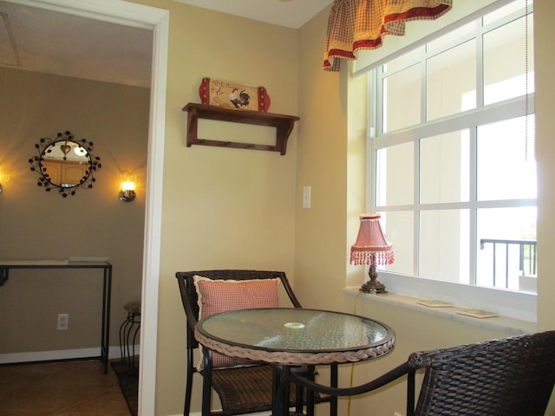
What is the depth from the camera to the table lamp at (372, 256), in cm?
194.4
